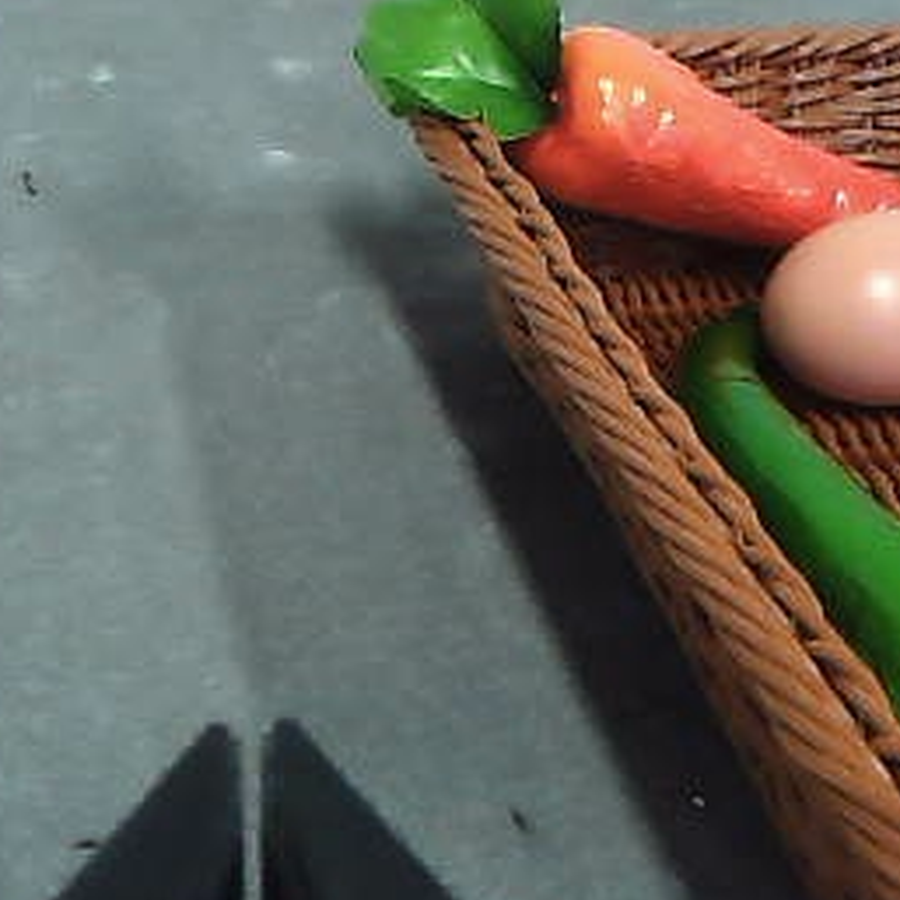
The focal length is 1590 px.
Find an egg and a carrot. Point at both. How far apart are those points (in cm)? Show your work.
Egg: at (894, 309), depth ≈ 34.4 cm
Carrot: at (604, 120), depth ≈ 37.2 cm
Offset in the image plane ≈ 7.2 cm
Depth offset = 37.2 − 34.4 = 2.8 cm
Total distance = √(offset in the image plane² + depth offset²) = √(7.2² + 2.8²) = 7.7 cm
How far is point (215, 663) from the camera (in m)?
0.308
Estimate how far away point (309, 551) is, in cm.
33.7
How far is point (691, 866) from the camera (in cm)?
26.9
